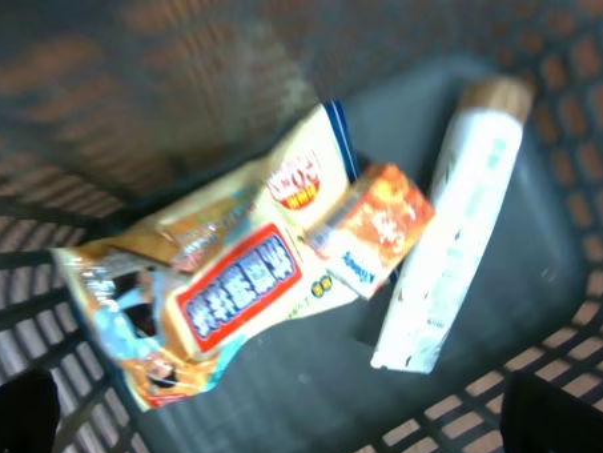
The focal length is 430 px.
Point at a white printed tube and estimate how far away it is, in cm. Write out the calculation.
Pixel: (482, 139)
Endpoints: (406, 370), (504, 77)
Apparent size = sqrt((504 - 406)^2 + (370 - 77)^2) = 309 px
Real size: about 21.6 cm
Depth = focal length * real size / apparent size = 430 * 21.6 / 309 = 30.1 cm
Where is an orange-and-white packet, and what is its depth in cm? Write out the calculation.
Pixel: (365, 237)
Endpoints: (331, 273), (413, 185)
Apparent size = sqrt((413 - 331)^2 + (273 - 185)^2) = 120 px
Real size: about 7.9 cm
Depth = focal length * real size / apparent size = 430 * 7.9 / 120 = 28.3 cm
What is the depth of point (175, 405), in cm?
31.0
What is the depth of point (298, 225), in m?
0.281
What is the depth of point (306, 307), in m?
0.289
